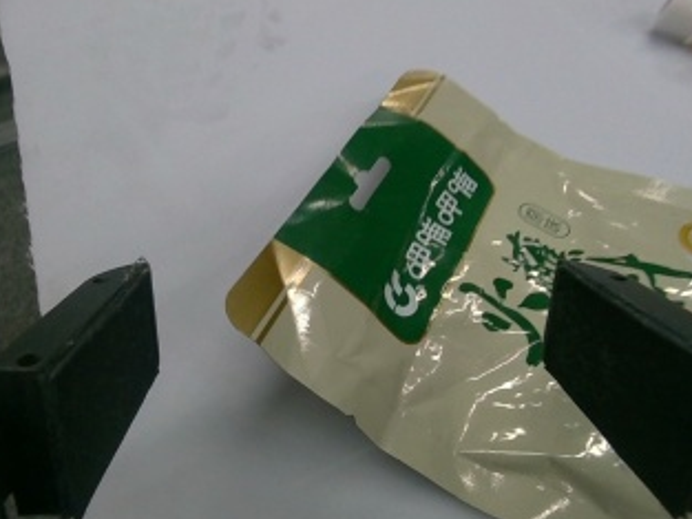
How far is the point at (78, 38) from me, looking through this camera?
Approximately 22.9 cm
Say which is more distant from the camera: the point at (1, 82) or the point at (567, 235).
The point at (1, 82)
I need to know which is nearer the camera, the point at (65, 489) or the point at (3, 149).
The point at (65, 489)
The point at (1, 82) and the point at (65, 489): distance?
Approximately 152.2 cm
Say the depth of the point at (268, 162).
Approximately 18.4 cm
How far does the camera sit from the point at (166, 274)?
Approximately 15.5 cm
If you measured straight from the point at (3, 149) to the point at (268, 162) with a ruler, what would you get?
Approximately 120.9 cm
